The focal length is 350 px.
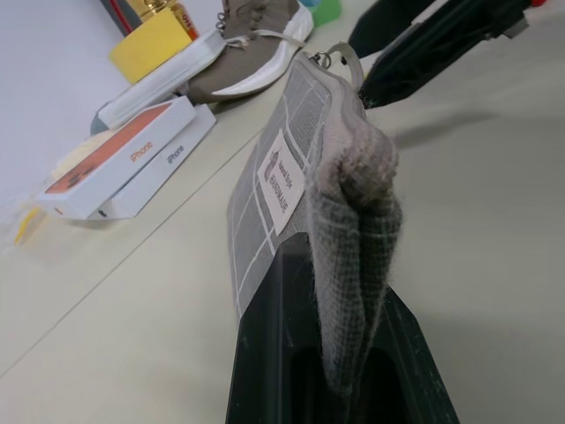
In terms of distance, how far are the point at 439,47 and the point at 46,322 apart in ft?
1.052

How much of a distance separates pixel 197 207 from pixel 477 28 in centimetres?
23.0

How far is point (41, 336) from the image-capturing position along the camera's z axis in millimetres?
255

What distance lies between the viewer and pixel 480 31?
0.536 feet

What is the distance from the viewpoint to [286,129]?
0.483 feet

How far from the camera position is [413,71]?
17.2 centimetres

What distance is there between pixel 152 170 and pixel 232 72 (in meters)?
0.170

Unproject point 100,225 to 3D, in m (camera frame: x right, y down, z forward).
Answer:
(-0.195, 0.013, 0.373)

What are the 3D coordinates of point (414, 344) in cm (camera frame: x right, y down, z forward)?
(2.3, 2.3, 6.1)

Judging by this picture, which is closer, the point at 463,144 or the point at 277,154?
the point at 277,154

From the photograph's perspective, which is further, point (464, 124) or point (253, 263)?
point (464, 124)

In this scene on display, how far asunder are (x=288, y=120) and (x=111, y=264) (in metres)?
0.220

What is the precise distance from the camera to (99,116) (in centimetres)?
47.3

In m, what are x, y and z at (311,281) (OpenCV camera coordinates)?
(0.006, 0.013, 0.069)

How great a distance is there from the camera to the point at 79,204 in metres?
0.317

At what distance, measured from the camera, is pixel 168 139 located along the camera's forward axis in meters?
0.379

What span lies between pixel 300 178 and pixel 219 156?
10.07 inches

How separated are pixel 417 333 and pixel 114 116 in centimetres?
49.6

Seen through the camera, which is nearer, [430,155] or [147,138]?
[430,155]

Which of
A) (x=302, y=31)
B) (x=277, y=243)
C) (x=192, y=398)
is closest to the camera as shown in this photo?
(x=277, y=243)

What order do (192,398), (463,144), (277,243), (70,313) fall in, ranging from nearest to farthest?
(277,243) < (192,398) < (463,144) < (70,313)

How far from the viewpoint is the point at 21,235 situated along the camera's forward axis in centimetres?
48.6

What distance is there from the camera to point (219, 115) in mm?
470
